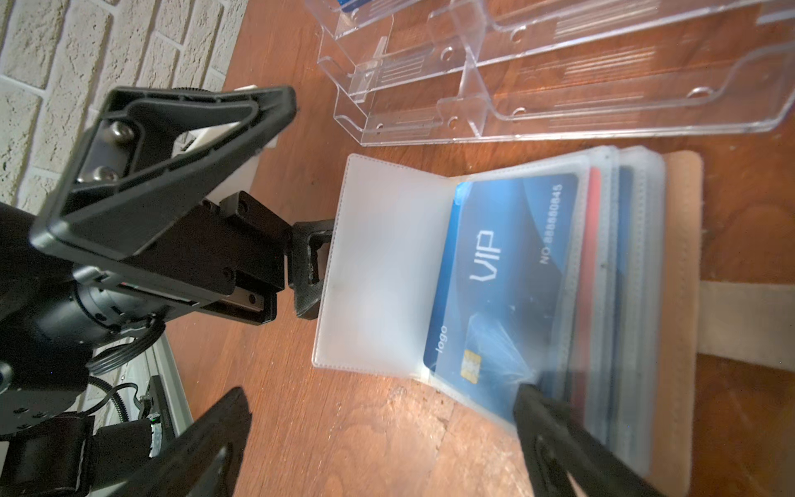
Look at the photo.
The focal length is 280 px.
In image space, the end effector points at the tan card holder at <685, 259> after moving up.
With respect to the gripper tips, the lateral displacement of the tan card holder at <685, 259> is 9.9 centimetres right.
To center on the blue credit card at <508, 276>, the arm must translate right.
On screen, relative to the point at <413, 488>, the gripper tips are higher.
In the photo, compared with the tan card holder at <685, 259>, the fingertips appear lower.
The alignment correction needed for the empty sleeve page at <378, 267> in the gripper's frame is 0.4 centimetres left and 2.0 centimetres up.
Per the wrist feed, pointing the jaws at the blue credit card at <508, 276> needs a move up.
